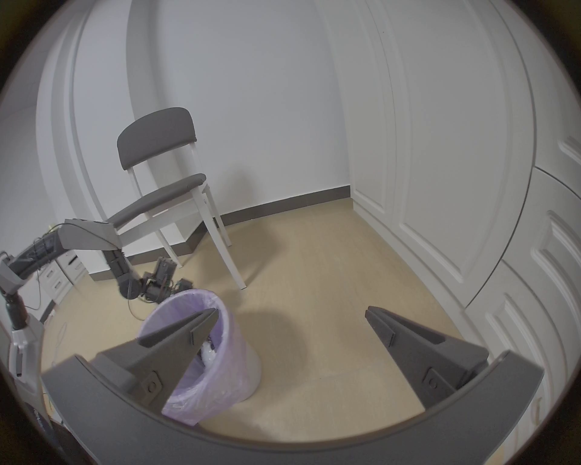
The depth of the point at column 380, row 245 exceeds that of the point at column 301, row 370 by 31 centimeters.
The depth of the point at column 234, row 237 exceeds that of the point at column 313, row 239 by 18 centimeters.
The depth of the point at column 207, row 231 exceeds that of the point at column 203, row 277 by 41 centimeters.
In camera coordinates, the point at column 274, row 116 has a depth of 79 centimeters.
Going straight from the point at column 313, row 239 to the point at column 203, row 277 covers 57 centimeters.
